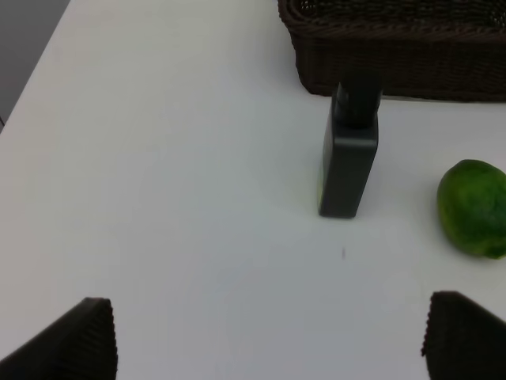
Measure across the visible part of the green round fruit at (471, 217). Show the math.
True size ≈ 8.1 cm
Edges: (471, 159), (471, 255)
Apparent size = 255 − 159 = 96 px
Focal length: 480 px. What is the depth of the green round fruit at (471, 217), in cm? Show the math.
Depth = focal length × true size / apparent size = 480 × 8.1 / 96 = 40.5 cm
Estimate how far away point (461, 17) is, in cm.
58.2
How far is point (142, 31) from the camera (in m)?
0.579
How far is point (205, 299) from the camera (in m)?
0.386
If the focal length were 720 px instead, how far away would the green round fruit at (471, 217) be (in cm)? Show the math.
Depth = focal length × true size / apparent size = 720 × 8.1 / 96 = 60.8 cm
